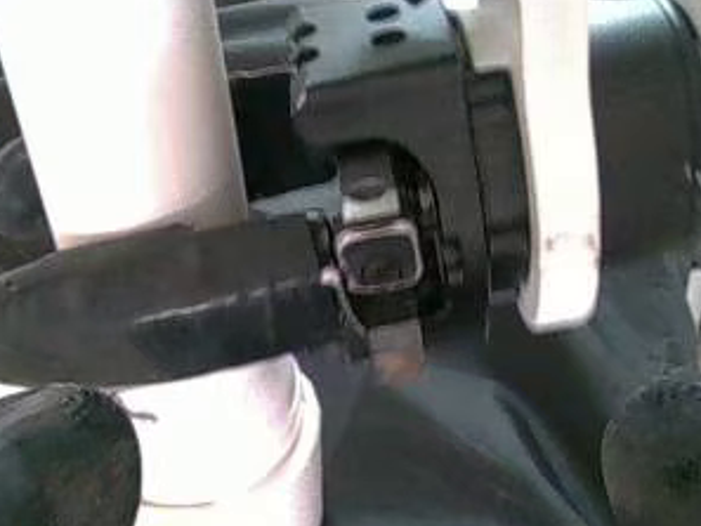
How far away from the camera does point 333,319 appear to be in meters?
0.152

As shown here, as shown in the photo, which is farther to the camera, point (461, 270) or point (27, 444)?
point (461, 270)

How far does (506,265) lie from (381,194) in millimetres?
24

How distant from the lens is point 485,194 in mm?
149

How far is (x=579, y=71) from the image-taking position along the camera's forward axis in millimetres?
140

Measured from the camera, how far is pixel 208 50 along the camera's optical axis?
0.558 ft

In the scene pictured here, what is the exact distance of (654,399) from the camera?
98mm

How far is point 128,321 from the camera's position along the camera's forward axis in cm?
15.0

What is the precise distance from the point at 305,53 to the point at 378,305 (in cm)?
4.4

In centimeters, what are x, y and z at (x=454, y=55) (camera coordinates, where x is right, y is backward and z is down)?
(1.4, -14.2, -2.9)

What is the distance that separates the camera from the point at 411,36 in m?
0.151

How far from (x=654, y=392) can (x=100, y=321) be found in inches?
3.52

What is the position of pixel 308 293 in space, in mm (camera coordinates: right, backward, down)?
(-7, -148, 5)

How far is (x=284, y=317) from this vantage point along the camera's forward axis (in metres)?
0.150

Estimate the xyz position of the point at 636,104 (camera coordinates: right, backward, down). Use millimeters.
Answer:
(42, -146, -23)

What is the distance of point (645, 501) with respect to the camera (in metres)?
0.094

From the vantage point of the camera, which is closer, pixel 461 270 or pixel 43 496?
pixel 43 496

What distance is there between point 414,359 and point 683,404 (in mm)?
75

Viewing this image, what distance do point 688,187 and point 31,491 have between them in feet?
0.374

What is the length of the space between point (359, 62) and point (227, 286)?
0.131 ft
